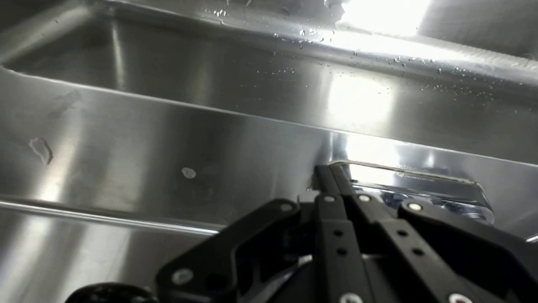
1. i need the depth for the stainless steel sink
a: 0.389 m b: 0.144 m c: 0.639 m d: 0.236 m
d: 0.236 m
